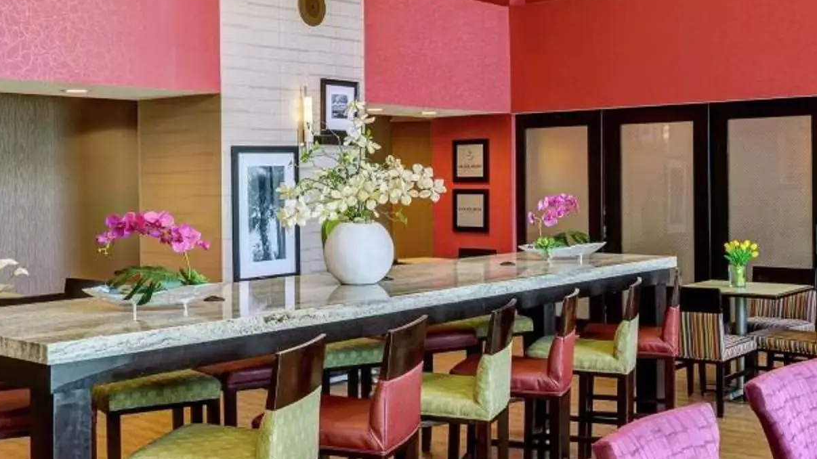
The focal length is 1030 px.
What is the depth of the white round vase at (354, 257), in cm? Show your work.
Edges: (323, 253), (395, 253)
Actual span ≈ 29.5 cm
Span in pixels = 395 − 323 = 72 px
Depth = focal length × actual span ÷ span in pixels = 1030 × 29.5 ÷ 72 = 422.0 cm
